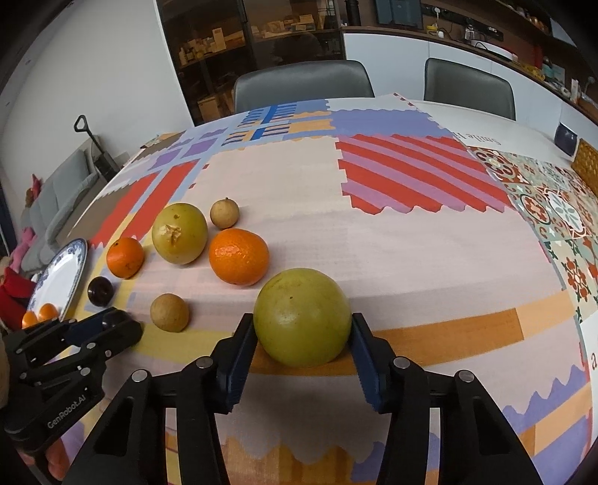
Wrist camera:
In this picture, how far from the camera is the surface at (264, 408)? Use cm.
10.3
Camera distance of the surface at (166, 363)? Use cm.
12.3
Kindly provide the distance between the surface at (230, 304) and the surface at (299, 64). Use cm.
63.4
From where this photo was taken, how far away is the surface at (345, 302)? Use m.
0.102
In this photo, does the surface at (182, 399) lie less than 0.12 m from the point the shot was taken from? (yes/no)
Yes
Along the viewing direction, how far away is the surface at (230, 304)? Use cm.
14.7
